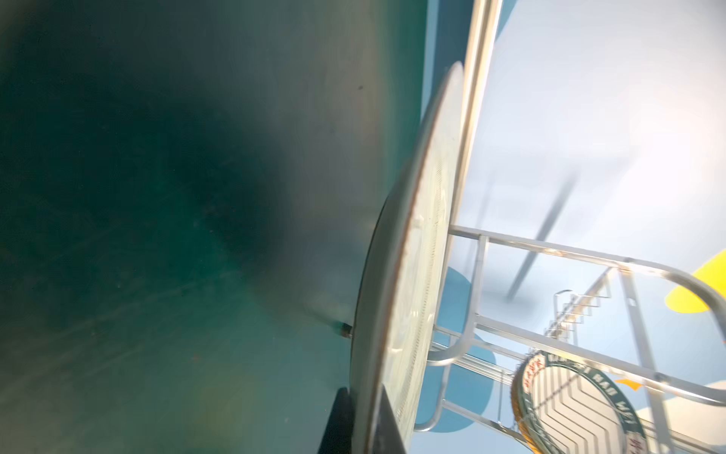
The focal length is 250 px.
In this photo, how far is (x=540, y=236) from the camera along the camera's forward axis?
1.649 feet

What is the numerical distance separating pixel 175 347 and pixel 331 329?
0.18m

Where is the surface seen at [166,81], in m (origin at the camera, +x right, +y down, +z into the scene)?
(-0.074, -0.062, 0.098)

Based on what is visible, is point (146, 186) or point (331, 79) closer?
point (146, 186)

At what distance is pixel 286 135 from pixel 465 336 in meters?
0.27

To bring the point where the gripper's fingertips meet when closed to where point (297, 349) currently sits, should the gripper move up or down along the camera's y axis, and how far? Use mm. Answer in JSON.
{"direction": "down", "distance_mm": 31}

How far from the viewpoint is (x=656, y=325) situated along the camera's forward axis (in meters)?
0.52

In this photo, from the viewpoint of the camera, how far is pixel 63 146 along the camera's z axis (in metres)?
0.08

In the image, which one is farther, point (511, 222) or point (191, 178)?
point (511, 222)

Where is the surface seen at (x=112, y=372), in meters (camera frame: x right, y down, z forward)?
(-0.101, 0.045, 0.104)

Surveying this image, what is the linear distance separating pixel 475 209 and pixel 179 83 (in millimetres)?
527

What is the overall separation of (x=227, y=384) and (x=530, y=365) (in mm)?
529

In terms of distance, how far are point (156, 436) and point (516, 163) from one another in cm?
53.6

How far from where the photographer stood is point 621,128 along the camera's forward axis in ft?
1.15

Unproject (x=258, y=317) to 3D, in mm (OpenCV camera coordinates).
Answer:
(-69, 41, 176)

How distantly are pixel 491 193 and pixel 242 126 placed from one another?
1.575ft

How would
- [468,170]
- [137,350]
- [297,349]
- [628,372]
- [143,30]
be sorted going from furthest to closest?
1. [468,170]
2. [628,372]
3. [297,349]
4. [137,350]
5. [143,30]

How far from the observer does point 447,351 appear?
289 mm

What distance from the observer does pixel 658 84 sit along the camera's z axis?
0.31 metres

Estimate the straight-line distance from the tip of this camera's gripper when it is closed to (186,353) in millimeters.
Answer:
96

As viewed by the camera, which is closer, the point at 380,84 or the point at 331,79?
the point at 331,79

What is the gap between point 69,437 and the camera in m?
0.10

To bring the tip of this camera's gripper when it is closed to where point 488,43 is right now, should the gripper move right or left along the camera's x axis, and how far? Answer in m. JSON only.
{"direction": "right", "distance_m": 0.166}

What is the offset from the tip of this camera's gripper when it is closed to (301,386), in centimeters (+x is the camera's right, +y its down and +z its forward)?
(-5.6, 7.5, 16.4)

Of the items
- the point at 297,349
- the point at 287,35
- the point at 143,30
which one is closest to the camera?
the point at 143,30

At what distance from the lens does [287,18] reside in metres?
0.14

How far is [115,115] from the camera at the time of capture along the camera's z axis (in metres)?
0.09
